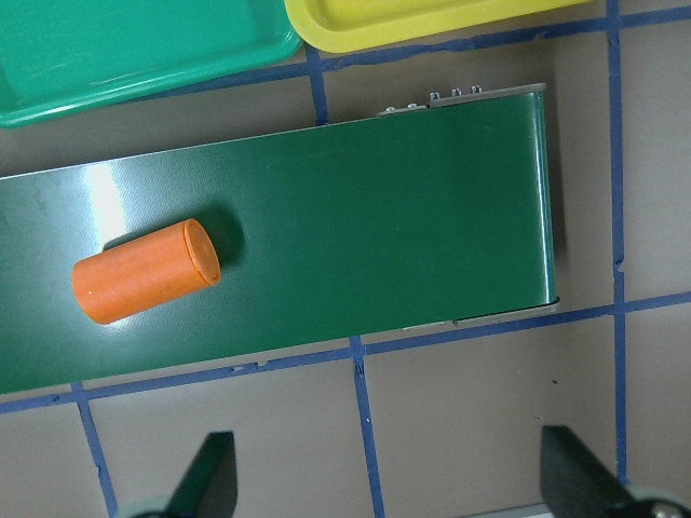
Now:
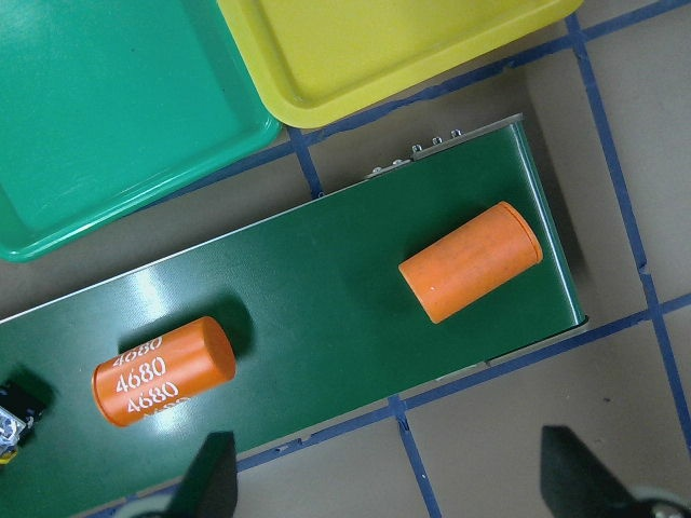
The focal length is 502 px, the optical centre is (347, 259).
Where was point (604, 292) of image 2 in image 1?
[577, 280]
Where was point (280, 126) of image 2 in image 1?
[299, 43]
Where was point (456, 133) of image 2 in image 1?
[476, 89]
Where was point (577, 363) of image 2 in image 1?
[535, 341]
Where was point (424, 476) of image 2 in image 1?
[368, 420]
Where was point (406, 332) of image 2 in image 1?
[385, 277]
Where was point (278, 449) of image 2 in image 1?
[233, 368]
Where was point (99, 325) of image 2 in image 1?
[77, 207]
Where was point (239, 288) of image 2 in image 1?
[232, 197]
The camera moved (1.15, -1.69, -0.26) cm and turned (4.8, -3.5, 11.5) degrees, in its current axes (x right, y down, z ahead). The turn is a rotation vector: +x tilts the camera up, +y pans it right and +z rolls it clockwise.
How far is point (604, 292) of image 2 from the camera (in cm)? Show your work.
In image 1: (577, 280)
Lens distortion: small
Corrected for the turn = (577, 280) rotated by (-4.8, 3.5, -11.5) degrees = (620, 272)
Parallax in y = 272 - 292 = -20 px
Pixels from centre = 272 - 259 = 13 px
Depth = (focal length * move down - pixels from centre * move ahead) / parallax = (502 * (-1.69) - 13 * (-0.26)) / (-20) = (-848.38 - (-3.38)) / (-20) = -845 / (-20) = 42.2 cm
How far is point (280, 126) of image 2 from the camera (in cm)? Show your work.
In image 1: (299, 43)
Lens distortion: small
Corrected for the turn = (299, 43) rotated by (-4.8, 3.5, -11.5) degrees = (294, 102)
Parallax in y = 102 - 126 = -24 px
Pixels from centre = 102 - 259 = -157 px
Depth = (focal length * move down - pixels from centre * move ahead) / parallax = (502 * (-1.69) - (-157) * (-0.26)) / (-24) = (-848.38 - 40.82) / (-24) = -889.2 / (-24) = 37.1 cm
